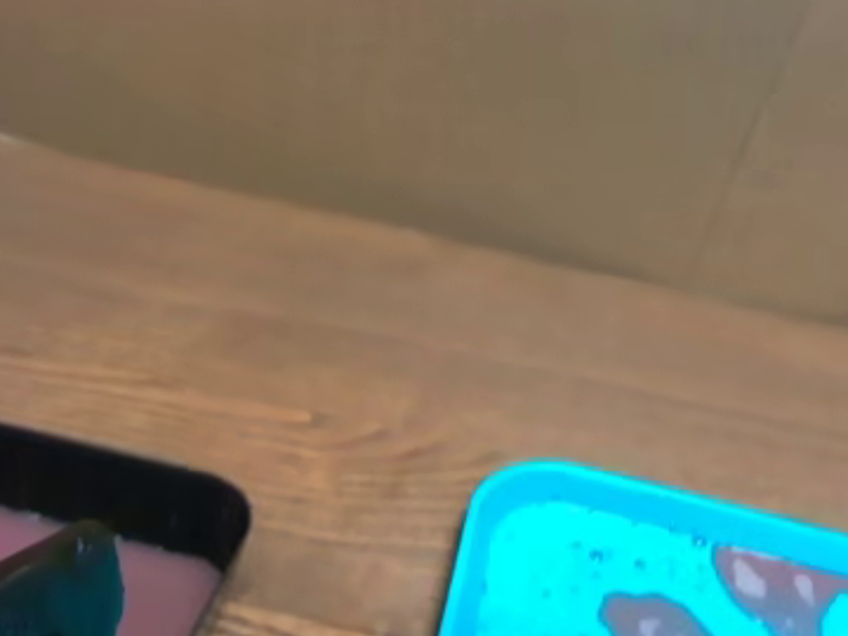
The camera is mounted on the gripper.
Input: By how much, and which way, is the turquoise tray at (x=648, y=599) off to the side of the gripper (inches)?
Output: 2.7 inches to the right
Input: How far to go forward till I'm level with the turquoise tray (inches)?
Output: approximately 6.7 inches
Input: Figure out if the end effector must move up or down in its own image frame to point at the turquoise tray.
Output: down
